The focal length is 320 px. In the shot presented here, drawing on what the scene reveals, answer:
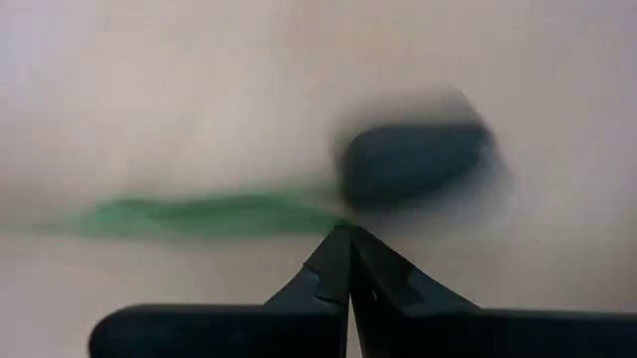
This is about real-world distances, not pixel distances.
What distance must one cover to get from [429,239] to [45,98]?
0.140m

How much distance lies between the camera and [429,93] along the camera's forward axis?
0.101 meters

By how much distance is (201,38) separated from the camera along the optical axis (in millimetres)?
106

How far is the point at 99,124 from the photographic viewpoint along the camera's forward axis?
0.360 feet

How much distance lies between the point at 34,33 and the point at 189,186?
76mm

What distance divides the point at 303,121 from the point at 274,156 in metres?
0.015

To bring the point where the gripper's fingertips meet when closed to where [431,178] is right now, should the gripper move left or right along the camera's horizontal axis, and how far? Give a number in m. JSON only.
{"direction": "right", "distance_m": 0.025}

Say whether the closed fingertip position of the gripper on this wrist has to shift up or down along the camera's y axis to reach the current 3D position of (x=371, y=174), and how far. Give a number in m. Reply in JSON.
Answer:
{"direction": "up", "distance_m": 0.020}

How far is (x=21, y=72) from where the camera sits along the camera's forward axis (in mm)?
111

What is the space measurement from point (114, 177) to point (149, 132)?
0.066 ft

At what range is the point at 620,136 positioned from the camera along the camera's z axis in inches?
3.82

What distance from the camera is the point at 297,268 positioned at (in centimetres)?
10.7

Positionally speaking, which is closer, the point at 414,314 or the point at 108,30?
the point at 414,314

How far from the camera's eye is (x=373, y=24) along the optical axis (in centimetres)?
10.1

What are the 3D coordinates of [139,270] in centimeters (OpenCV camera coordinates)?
(-6.3, 3.2, 11.1)

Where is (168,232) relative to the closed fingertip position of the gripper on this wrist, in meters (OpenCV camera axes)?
(-0.063, -0.001, 0.000)

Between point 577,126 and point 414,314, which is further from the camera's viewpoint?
point 577,126

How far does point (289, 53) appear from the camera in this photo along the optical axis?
104mm

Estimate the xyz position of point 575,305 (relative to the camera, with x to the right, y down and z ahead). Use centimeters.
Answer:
(8.1, 4.0, 10.0)

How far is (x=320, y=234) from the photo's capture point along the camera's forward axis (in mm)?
106

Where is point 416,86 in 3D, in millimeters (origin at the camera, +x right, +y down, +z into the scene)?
(30, -30, 101)

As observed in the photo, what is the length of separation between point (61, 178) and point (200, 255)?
0.187 feet

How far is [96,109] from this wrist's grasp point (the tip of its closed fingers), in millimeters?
98

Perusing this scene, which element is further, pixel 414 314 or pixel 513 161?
pixel 513 161
